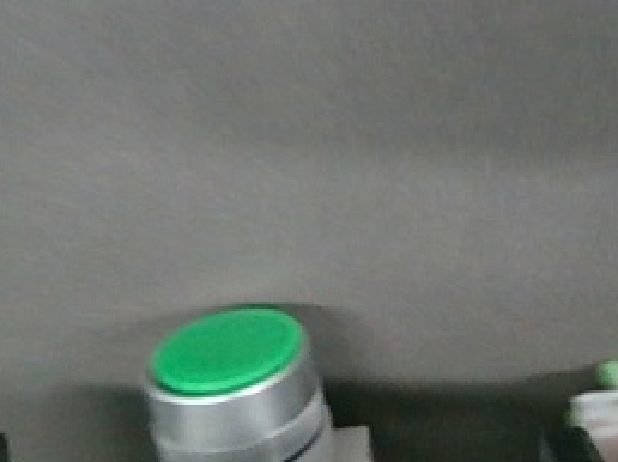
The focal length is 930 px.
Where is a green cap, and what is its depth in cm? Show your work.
Pixel: (226, 350)
Endpoints: (155, 376), (300, 327)
Apparent span = sqrt((300 - 155)^2 + (376 - 327)^2) = 153 px
Physical span: about 2.4 cm
Depth = focal length * physical span / apparent span = 930 * 2.4 / 153 = 14.6 cm
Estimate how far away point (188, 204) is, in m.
0.153
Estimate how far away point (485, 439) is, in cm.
16.3
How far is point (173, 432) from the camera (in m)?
0.139
